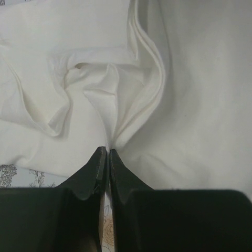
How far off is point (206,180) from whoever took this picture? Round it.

In camera coordinates, point (206,180) has a depth of 0.18 meters.

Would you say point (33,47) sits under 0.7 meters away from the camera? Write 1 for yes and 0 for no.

1

